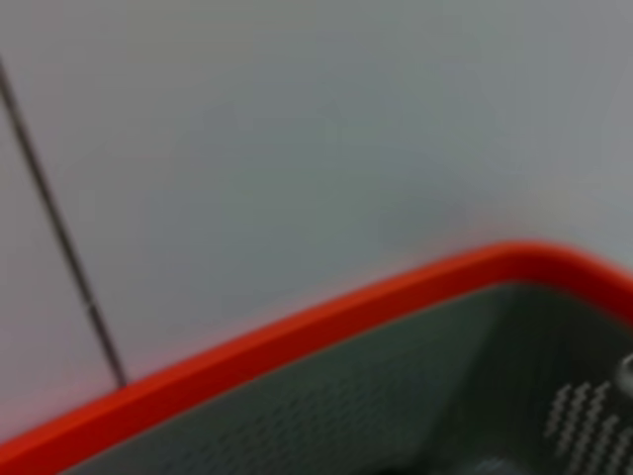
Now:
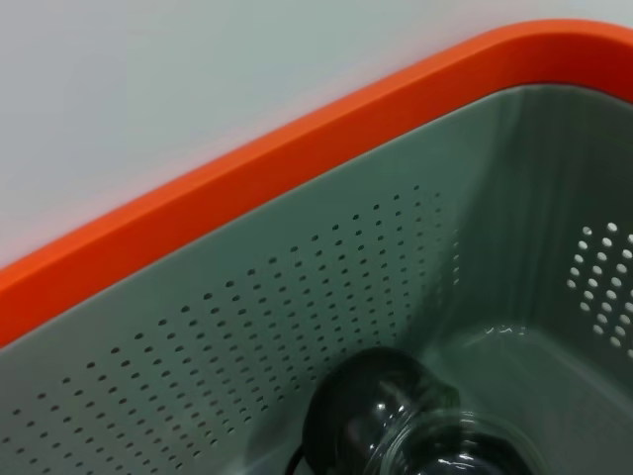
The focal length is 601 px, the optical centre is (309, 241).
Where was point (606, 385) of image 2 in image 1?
out of view
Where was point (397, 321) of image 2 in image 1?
[410, 447]
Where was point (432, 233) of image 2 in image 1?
[445, 376]
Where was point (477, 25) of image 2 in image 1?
[488, 231]
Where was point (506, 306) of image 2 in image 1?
[498, 443]
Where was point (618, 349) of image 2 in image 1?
out of view
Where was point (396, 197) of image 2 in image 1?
[422, 347]
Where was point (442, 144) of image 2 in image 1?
[459, 312]
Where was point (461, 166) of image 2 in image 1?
[471, 328]
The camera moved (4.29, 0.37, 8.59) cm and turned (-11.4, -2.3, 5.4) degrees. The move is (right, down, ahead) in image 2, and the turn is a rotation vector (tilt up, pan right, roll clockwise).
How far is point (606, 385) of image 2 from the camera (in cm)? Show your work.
Match in image 1: out of view, so can't triangulate
Estimated depth ≈ 32.5 cm
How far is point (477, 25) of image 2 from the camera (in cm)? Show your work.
Match in image 1: (488, 231)
Lens distortion: small
With the camera's turn undone = (488, 231) rotated by (11.4, 2.3, -5.4) degrees = (512, 90)
Parallax in y = 90 − 25 = 65 px
Pixels from centre = 90 − 241 = -151 px
Depth = (focal length × move down − pixels from centre × move ahead) ÷ parallax = (601 × 0.37 − (-151) × 8.59) ÷ 65 = (222.37 − (-1297.09)) ÷ 65 = 1519.46 ÷ 65 = 23.4 cm
